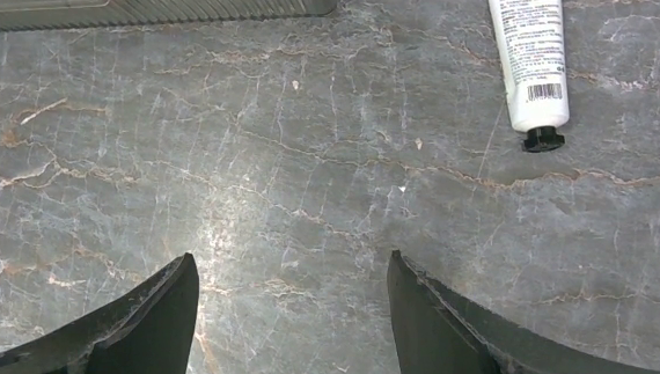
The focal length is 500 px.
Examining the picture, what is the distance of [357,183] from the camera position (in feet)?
0.86

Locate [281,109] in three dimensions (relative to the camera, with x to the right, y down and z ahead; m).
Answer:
(-0.026, -0.042, 0.272)

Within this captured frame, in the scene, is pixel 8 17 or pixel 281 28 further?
pixel 281 28

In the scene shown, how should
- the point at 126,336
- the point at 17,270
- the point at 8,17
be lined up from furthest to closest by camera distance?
the point at 17,270 → the point at 8,17 → the point at 126,336

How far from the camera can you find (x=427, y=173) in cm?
25.8

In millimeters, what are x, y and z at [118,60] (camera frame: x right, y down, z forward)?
(-124, -74, 289)

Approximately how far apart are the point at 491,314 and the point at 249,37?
22.3cm

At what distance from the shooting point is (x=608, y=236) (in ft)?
0.80

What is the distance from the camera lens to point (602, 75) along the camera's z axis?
25.2 cm

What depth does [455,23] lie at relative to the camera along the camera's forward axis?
0.26m

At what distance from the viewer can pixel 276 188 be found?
0.879ft

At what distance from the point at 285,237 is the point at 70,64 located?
0.17 metres

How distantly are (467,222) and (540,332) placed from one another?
6.2 centimetres

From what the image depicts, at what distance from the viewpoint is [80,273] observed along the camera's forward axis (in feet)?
0.91

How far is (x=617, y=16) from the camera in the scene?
254 millimetres

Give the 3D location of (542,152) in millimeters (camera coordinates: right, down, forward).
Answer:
(104, -17, 252)

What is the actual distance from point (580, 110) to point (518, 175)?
43 millimetres

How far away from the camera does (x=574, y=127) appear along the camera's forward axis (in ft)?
0.82

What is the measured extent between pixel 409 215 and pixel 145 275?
0.488 ft

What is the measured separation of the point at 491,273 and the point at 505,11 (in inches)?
5.02

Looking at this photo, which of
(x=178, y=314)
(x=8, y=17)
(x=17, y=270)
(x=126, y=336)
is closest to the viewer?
(x=126, y=336)

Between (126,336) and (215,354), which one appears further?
(215,354)

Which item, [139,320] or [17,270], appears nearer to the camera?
[139,320]
